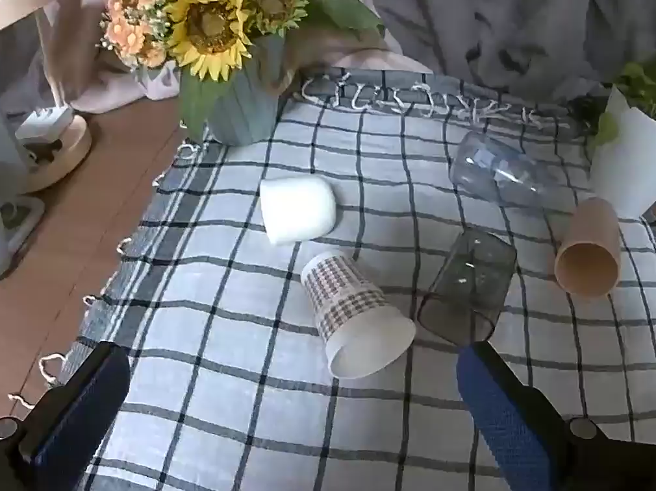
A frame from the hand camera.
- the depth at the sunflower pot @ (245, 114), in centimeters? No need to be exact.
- 50 centimeters
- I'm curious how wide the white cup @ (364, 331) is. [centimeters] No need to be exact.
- 6 centimeters
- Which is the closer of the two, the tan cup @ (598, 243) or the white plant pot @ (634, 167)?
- the tan cup
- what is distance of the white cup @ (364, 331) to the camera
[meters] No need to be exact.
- 0.27 meters
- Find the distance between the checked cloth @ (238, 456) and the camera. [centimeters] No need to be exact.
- 27 centimeters
